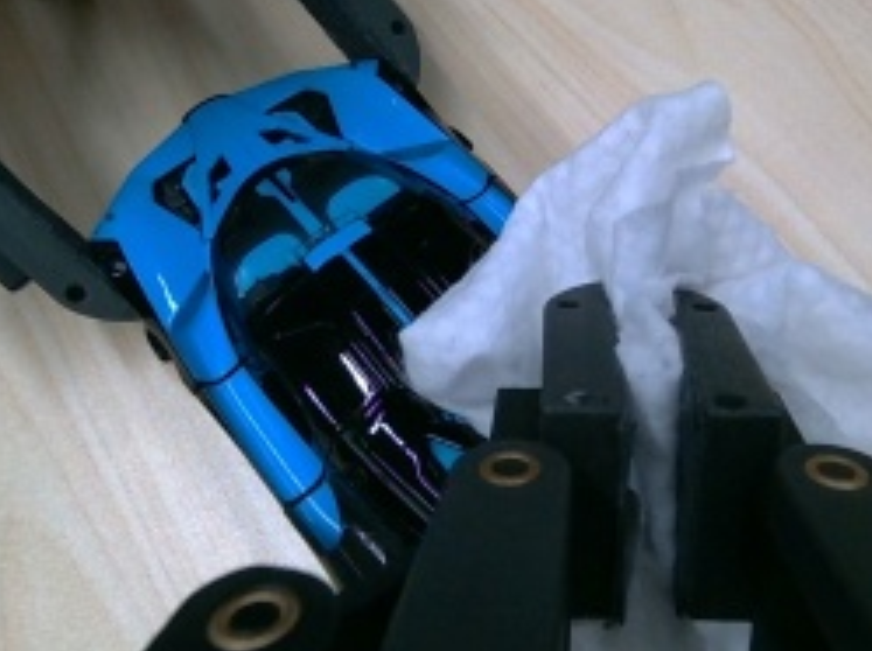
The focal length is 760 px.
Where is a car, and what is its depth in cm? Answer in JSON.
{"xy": [309, 211], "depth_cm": 13.6}
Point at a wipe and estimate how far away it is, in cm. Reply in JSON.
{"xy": [628, 222], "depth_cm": 8.4}
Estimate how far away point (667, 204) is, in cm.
8.5
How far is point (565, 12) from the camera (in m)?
0.19
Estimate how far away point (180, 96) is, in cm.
18.2
